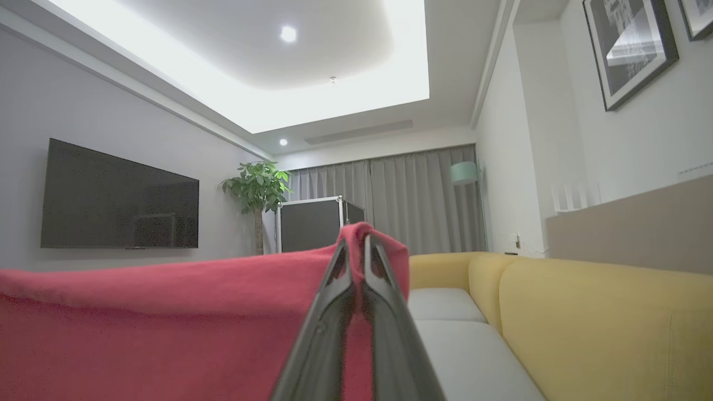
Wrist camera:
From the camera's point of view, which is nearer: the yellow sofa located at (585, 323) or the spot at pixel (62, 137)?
The yellow sofa located at (585, 323)
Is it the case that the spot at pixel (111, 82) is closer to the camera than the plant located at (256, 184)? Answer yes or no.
Yes
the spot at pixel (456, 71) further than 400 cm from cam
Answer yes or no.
No
